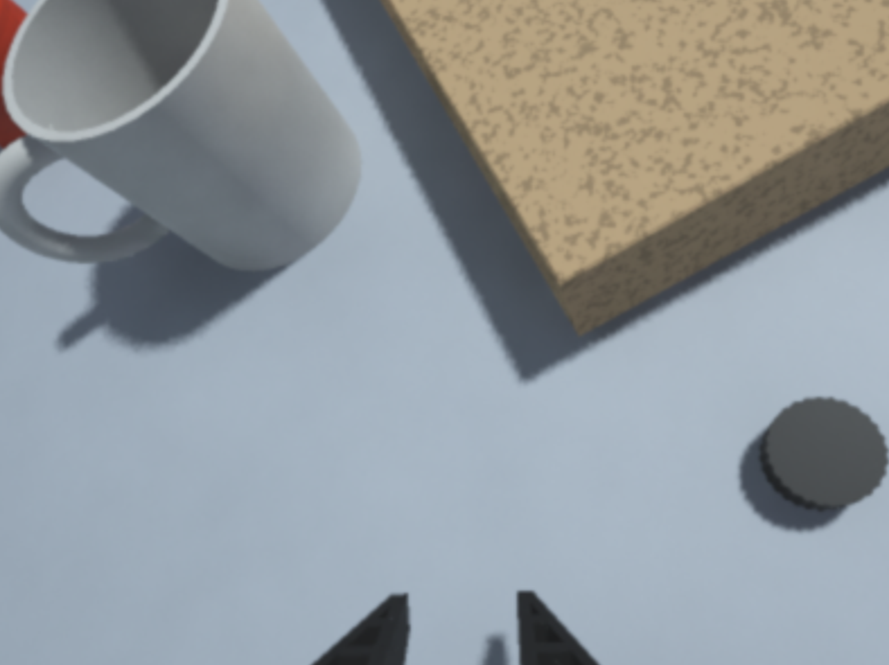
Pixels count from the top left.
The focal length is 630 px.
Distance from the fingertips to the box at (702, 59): one hundred fifty-four millimetres.
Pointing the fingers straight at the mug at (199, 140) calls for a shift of seventy-six millimetres left and one hundred twelve millimetres up.
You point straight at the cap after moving eighty-eight millimetres right and thirty-three millimetres up.
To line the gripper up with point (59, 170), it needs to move one hundred ninety-three millimetres left.
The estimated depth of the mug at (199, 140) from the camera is one hundred seventy-eight millimetres.
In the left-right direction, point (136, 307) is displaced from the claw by one hundred thirty-five millimetres left.
